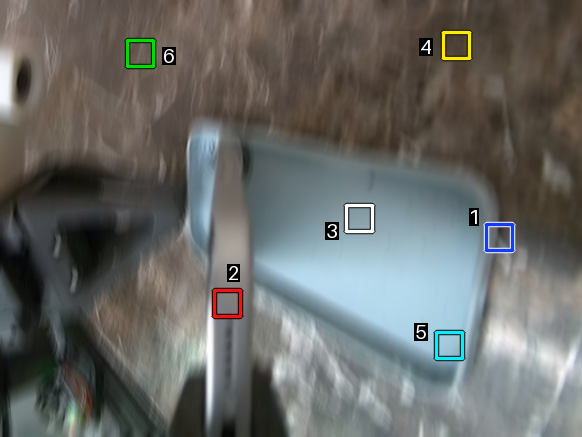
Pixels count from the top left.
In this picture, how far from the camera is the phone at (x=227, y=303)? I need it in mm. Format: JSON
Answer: {"value_mm": 72}
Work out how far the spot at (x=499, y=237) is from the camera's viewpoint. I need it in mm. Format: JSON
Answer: {"value_mm": 138}
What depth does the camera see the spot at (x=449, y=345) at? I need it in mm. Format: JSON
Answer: {"value_mm": 156}
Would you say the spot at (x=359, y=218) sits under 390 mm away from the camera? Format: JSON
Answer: {"value": true}
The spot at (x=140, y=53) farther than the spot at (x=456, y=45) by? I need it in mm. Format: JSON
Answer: {"value_mm": 113}
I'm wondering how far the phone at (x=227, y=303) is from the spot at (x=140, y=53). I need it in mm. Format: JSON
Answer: {"value_mm": 228}
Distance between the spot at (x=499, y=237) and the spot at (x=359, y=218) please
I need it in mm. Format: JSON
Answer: {"value_mm": 47}
